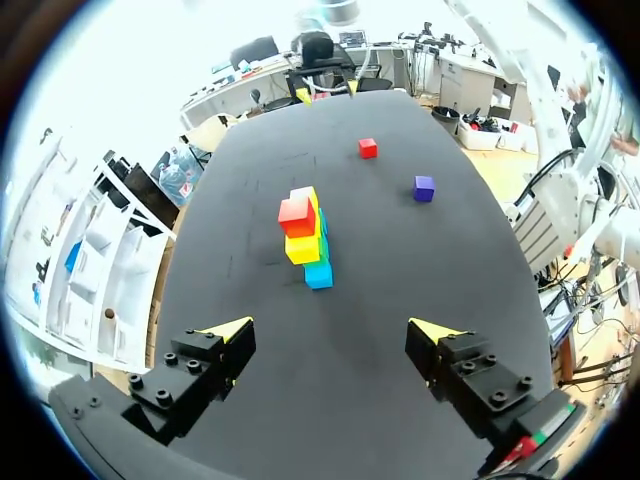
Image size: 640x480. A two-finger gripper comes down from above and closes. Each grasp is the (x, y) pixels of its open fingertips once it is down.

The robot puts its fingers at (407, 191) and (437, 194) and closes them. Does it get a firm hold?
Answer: Yes

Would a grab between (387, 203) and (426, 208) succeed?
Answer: No

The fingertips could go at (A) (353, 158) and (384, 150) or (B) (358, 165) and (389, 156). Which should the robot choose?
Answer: A

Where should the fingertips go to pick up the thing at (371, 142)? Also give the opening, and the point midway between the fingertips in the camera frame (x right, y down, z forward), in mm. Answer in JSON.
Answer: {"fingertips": [[355, 154], [379, 150]], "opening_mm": 52, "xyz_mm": [80, -194, 406]}

